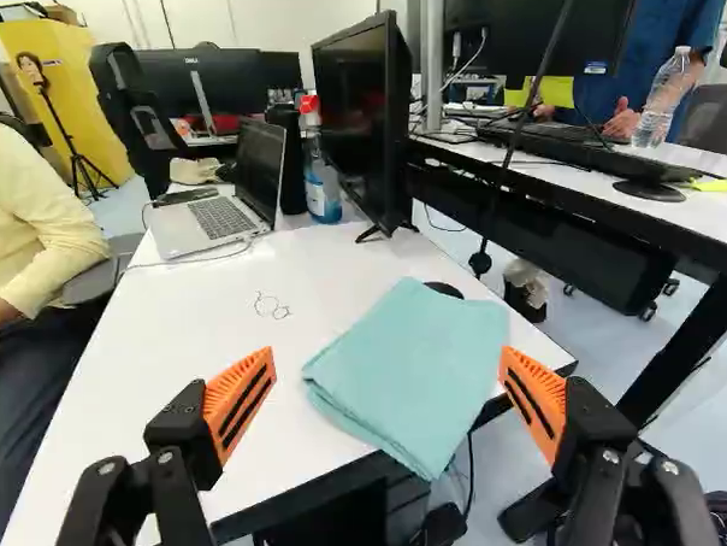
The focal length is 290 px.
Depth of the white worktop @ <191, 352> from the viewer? The distance between the lens and the white worktop @ <191, 352> is 0.387 m.
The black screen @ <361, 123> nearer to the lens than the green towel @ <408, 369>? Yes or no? No.
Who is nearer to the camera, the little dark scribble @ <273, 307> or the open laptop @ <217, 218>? In the comparison between the little dark scribble @ <273, 307> and the open laptop @ <217, 218>, the closer to the camera is the little dark scribble.
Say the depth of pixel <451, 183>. From where the picture was taken, pixel <451, 183> is about 0.714 m away.
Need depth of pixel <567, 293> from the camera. Pixel <567, 293> has a depth from the camera of 1.666 m.
